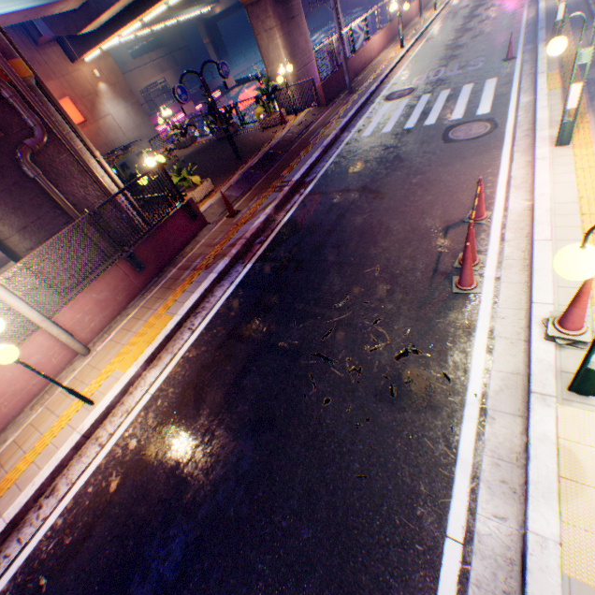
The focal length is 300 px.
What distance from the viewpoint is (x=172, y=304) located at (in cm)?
717

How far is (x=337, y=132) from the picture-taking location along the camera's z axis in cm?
1181

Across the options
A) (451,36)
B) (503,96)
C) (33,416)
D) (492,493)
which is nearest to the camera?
(492,493)

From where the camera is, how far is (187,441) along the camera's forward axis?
4.69m

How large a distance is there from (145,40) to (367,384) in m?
67.3

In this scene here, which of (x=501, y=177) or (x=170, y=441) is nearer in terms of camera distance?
(x=170, y=441)

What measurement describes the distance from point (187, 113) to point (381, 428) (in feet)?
38.4

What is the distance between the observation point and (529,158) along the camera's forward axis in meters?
6.73

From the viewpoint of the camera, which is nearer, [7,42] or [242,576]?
[242,576]

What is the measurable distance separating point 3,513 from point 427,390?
6.68 meters

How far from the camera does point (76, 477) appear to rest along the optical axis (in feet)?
16.1

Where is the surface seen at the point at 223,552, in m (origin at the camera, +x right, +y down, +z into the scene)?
(-0.87, 2.98, 3.50)

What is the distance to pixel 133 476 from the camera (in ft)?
15.0

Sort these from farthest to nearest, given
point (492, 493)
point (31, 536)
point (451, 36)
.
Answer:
point (451, 36)
point (31, 536)
point (492, 493)

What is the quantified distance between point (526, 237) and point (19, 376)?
395 inches

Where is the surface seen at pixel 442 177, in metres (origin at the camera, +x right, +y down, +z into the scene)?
(3.60, -2.99, 7.45)

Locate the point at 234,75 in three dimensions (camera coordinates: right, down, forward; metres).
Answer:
(-8.22, -28.87, 38.93)

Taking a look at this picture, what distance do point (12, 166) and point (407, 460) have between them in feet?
31.8

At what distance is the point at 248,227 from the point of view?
864cm

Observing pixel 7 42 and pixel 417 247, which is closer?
pixel 417 247

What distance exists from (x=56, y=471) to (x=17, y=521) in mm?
739

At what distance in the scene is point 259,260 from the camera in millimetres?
7624

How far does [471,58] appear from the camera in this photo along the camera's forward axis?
13.2m
